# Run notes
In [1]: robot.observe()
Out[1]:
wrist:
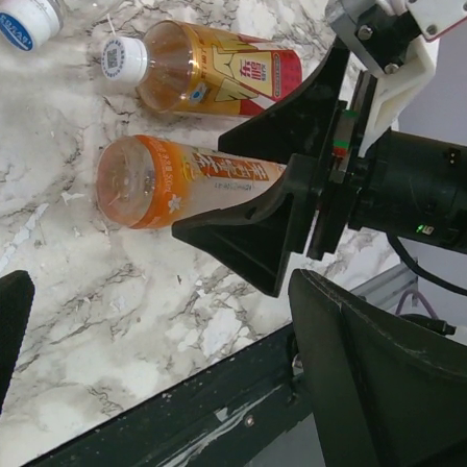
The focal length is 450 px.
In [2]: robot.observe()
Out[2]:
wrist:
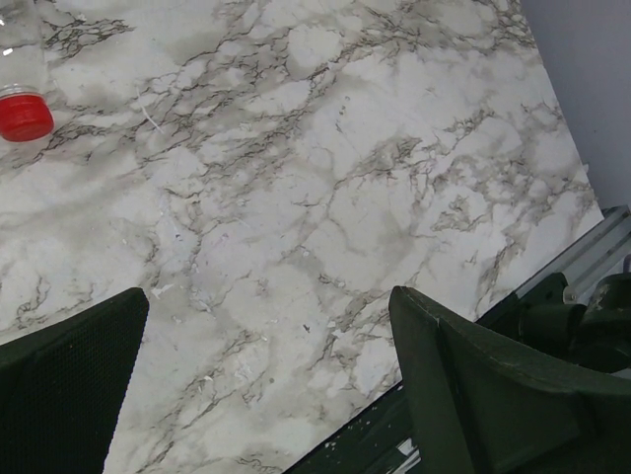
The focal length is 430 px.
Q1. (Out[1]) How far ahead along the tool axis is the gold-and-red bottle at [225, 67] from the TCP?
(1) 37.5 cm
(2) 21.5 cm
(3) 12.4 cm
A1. 2

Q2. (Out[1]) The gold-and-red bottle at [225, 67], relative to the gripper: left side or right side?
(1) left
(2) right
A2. 2

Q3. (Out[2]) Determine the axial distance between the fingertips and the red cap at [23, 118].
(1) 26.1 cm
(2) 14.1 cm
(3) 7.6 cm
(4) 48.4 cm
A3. 2

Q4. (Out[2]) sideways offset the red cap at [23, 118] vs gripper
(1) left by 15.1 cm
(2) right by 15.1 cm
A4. 1

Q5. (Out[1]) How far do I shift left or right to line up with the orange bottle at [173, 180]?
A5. Right by 0.3 cm

